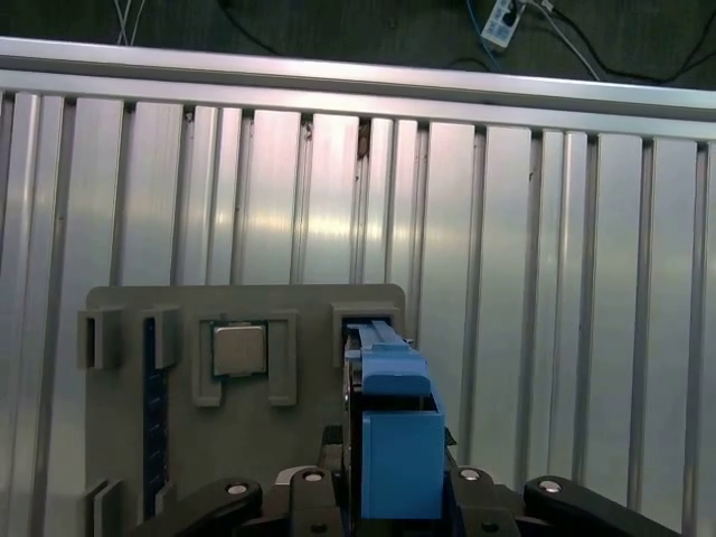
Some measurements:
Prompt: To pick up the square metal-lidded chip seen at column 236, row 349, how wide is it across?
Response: I'd say 3.2 cm.

